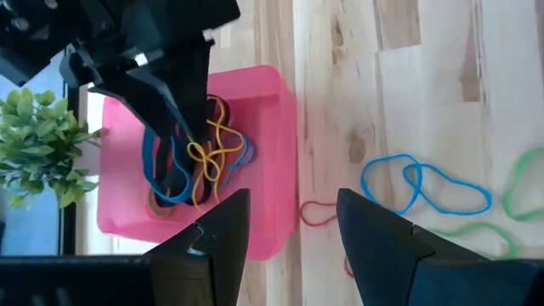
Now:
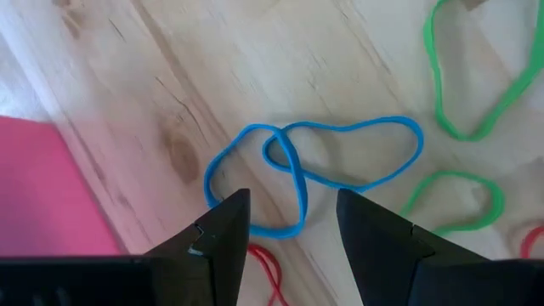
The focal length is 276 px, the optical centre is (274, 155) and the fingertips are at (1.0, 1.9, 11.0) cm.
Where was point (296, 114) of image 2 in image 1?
[430, 159]
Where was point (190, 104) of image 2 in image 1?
[376, 126]
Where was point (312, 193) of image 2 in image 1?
[416, 202]
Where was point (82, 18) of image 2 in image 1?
[342, 55]
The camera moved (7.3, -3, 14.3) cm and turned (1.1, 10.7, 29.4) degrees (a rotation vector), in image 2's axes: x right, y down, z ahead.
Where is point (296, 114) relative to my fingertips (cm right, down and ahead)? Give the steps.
Same point in image 1: (430, 159)
Lens distortion: small
With the camera's turn undone = (430, 159) rotated by (-1.1, -10.7, -29.4) degrees = (355, 105)
Disparity in x = 355 - 296 = 59 px
Pixels from centre = 355 - 274 = 81 px
Depth = (focal length × move right - pixels from centre × move ahead) / disparity = (276 × 7.3 - 81 × 14.3) / 59 = (2014.8 - 1158.3) / 59 = 856.5 / 59 = 14.5 cm
Right of the camera = (x - centre x) × depth / focal length = (296 - 274) × 14.5 / 276 = 1.2 cm
Down from the camera = (y - centre y) × depth / focal length = (114 - 155) × 14.5 / 276 = -2.2 cm
Offset = (right, down, depth) - fingertips = (1.2, -2.2, 14.5) - (1.0, 1.9, 11.0) = (0.2, -4.1, 3.5) cm
Between the fingers? no
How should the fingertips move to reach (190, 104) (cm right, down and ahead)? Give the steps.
Same point in image 1: (376, 126)
Lens distortion: small
With the camera's turn undone = (376, 126) rotated by (-1.1, -10.7, -29.4) degrees = (298, 101)
Disparity in x = 298 - 190 = 108 px
Pixels from centre = 298 - 274 = 24 px
Depth = (focal length × move right - pixels from centre × move ahead) / disparity = (276 × 7.3 - 24 × 14.3) / 108 = (2014.8 - 343.2) / 108 = 1671.6 / 108 = 15.5 cm
Right of the camera = (x - centre x) × depth / focal length = (190 - 274) × 15.5 / 276 = -4.7 cm
Down from the camera = (y - centre y) × depth / focal length = (104 - 155) × 15.5 / 276 = -2.9 cm
Offset = (right, down, depth) - fingertips = (-4.7, -2.9, 15.5) - (1.0, 1.9, 11.0) = (-5.7, -4.8, 4.5) cm
Between the fingers? no
